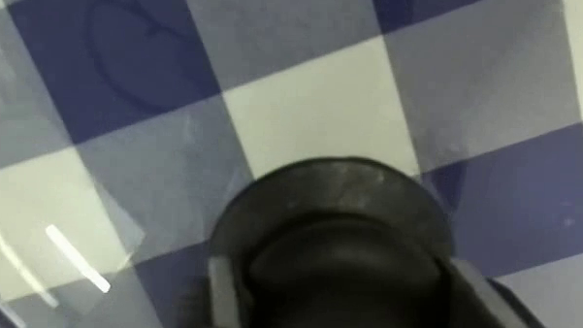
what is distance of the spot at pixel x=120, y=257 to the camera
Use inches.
8.3 inches, roughly.

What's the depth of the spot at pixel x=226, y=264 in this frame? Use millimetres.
About 157 millimetres.

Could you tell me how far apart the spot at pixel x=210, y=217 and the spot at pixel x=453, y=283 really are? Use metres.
Best guess: 0.079 metres.

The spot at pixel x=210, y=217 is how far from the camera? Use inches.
The camera is 8.2 inches from the spot at pixel x=210, y=217.

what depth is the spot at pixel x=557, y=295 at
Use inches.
Close to 9.0 inches.

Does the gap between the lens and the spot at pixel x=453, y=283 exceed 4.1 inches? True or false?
true

